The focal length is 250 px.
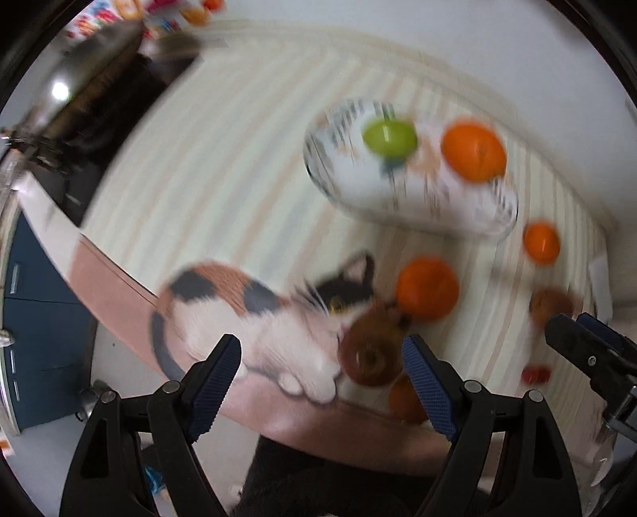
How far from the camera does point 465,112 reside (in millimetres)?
284

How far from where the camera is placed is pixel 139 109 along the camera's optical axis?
0.938 feet

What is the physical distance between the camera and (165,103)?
0.940ft

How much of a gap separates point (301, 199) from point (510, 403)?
0.252 metres

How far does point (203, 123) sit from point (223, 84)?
0.297 feet

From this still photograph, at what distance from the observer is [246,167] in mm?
264

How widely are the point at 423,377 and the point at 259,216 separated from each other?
22.4 centimetres

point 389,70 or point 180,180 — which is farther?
point 389,70

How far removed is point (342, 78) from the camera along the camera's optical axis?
0.289 metres

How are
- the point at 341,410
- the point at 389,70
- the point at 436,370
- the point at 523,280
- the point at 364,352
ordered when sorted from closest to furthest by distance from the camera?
1. the point at 436,370
2. the point at 364,352
3. the point at 341,410
4. the point at 523,280
5. the point at 389,70

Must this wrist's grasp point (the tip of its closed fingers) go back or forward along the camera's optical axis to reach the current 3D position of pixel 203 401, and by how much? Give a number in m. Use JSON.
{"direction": "back", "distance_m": 0.062}

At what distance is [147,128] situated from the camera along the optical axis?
27.9 centimetres

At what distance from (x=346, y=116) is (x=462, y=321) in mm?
273

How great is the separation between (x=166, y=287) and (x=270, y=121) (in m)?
0.246

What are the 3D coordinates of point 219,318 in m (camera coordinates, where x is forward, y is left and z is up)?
(0.237, 0.105, -0.051)

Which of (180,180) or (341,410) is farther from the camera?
(180,180)

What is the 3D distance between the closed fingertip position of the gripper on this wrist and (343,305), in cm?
11.2

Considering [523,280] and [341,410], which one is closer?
[341,410]

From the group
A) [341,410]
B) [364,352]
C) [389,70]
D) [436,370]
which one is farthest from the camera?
[389,70]

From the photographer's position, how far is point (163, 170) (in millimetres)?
265

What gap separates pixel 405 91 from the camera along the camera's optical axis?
0.287 meters

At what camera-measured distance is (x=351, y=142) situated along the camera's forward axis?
260mm

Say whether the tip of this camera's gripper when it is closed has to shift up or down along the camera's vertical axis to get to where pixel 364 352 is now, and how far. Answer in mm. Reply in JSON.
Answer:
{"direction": "down", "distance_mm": 31}

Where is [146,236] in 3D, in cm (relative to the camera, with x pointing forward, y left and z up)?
(25.1, 22.0, 4.2)

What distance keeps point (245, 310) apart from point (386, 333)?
0.460ft

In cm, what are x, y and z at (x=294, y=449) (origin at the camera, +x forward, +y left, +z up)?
(22.0, 2.9, -20.3)

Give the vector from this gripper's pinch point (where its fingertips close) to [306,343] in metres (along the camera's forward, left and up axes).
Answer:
(0.103, 0.013, -0.038)
